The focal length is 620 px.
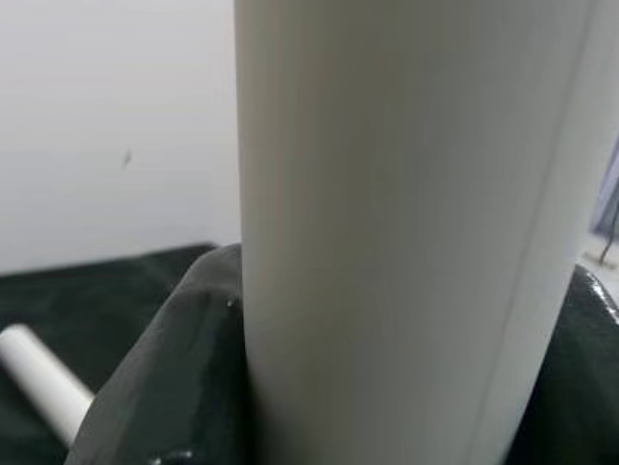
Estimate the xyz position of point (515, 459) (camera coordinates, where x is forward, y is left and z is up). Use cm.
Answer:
(6.8, -2.3, -2.5)

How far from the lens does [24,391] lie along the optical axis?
0.41 meters

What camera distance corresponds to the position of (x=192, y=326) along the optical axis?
0.07 metres

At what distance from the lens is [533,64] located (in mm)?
53

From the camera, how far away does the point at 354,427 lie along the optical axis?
6.1 centimetres

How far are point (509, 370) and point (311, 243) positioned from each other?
0.075 ft

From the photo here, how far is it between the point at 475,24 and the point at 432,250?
0.063 ft

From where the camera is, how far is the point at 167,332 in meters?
0.07

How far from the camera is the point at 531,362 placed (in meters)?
0.06

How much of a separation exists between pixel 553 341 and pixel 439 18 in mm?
36

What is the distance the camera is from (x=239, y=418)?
64 millimetres

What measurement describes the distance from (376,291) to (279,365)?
1.4cm

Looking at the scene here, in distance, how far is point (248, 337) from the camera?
0.07 metres

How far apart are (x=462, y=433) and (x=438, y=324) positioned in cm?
1.4

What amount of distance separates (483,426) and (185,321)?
0.03 metres

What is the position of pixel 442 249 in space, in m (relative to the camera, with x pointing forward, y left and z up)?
(0.053, -0.011, -0.001)

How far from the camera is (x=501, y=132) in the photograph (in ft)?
0.18

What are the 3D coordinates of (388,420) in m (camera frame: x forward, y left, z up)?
(0.059, -0.008, -0.018)
